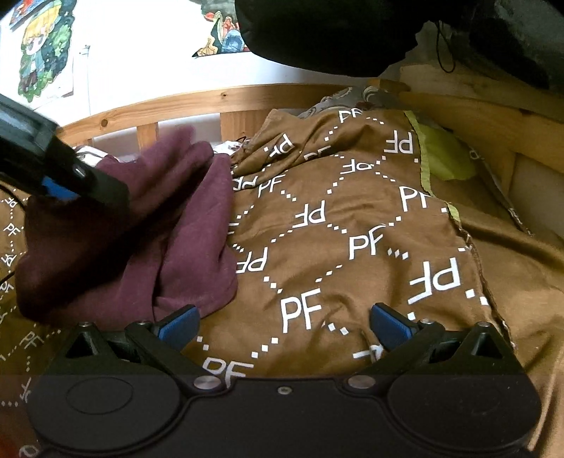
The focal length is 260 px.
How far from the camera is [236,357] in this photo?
0.16 metres

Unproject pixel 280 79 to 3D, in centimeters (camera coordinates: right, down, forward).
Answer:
(-1.0, -36.5, 51.0)

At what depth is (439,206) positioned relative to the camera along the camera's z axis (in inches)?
7.45

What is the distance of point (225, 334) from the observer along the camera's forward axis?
180mm

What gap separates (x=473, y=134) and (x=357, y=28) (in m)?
0.21

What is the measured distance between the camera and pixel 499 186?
23.3cm

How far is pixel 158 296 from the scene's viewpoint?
0.20 m

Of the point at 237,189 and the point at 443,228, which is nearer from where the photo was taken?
the point at 443,228

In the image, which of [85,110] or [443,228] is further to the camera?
[85,110]

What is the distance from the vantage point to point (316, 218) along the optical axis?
0.798ft

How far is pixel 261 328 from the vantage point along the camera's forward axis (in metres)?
0.18

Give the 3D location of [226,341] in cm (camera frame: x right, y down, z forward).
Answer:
(-4.2, 7.1, 17.5)

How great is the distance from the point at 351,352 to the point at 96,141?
0.67 m

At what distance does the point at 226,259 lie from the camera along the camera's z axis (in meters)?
0.23

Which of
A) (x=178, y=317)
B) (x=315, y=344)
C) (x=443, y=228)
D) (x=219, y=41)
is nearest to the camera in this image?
(x=178, y=317)

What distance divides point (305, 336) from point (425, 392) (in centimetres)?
12.4

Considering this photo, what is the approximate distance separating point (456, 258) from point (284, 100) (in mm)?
469

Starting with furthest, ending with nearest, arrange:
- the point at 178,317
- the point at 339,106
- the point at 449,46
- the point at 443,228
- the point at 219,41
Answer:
the point at 219,41, the point at 339,106, the point at 449,46, the point at 443,228, the point at 178,317

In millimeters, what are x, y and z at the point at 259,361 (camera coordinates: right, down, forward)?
(-17, 79, 160)

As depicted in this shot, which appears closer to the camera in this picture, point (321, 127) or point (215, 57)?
point (321, 127)

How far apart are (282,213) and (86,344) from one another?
0.22 m

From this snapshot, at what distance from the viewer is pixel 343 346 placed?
13.9cm

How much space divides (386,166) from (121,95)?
61.8 centimetres
